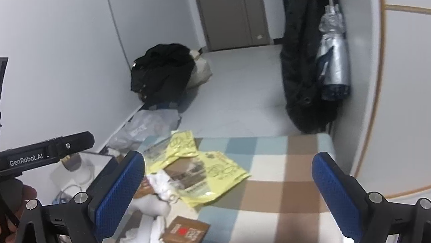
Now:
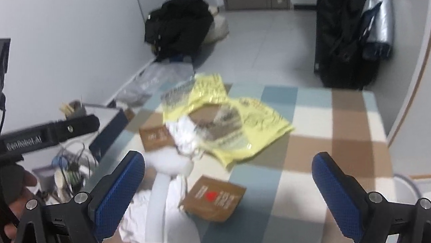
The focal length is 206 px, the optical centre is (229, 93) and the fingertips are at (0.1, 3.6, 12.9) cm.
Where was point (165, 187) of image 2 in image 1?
[149, 225]
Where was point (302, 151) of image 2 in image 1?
[258, 193]
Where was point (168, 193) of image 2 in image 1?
[151, 229]
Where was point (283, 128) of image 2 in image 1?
[240, 176]
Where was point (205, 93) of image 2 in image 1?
[179, 148]
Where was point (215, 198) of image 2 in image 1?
[185, 233]
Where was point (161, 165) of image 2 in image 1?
[146, 208]
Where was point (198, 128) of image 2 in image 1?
[171, 179]
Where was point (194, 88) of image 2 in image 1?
[170, 145]
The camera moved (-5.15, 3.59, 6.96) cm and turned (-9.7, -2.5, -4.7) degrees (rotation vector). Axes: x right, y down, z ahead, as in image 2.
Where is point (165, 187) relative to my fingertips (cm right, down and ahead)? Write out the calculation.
In image 1: (149, 225)
Lens distortion: too large to triangulate
Depth by eye ≈ 23.3 cm
Right of the camera ≈ -8.1 cm
Down from the camera ≈ 11.9 cm
Offset = (right, down, depth) - fingertips = (-8.1, 11.9, 23.3) - (0.1, 3.6, 12.9) = (-8.2, 8.3, 10.4) cm
Between the fingers? no
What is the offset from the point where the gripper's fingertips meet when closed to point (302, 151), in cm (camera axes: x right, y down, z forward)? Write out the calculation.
In image 1: (258, 193)
Lens distortion: too large to triangulate
Depth by eye ≈ 25.7 cm
Right of the camera ≈ 9.9 cm
Down from the camera ≈ 7.8 cm
Offset = (right, down, depth) - fingertips = (9.9, 7.8, 25.7) - (0.1, 3.6, 12.9) = (9.8, 4.2, 12.8) cm
Between the fingers? no
